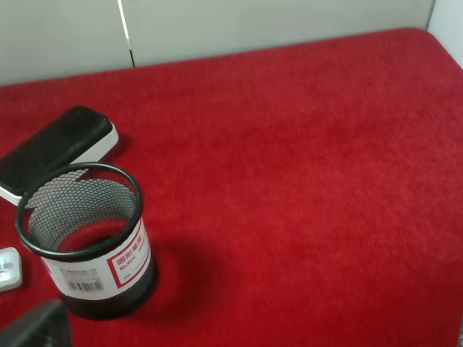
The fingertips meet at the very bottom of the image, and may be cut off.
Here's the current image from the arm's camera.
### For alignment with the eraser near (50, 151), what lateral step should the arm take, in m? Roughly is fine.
Looks like 0.19m to the left.

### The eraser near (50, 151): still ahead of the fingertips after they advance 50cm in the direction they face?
No

